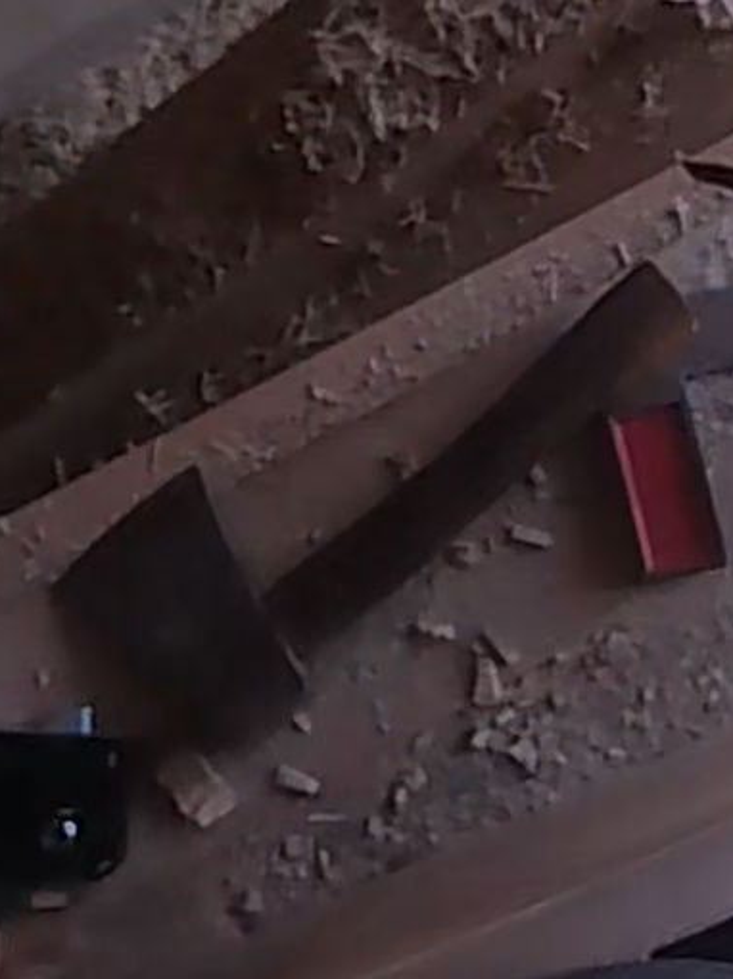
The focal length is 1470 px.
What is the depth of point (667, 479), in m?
0.655
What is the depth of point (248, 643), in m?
0.625
